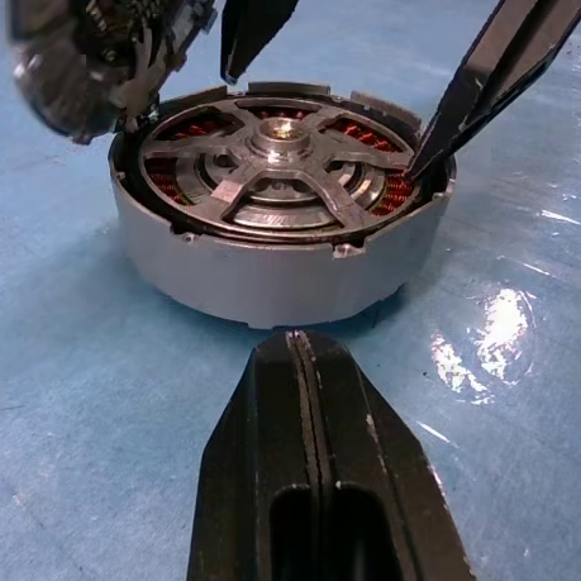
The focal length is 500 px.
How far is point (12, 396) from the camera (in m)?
0.11
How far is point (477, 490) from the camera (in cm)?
10.0
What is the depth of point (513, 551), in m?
0.09
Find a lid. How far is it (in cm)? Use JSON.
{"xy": [542, 5], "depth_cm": 10.3}
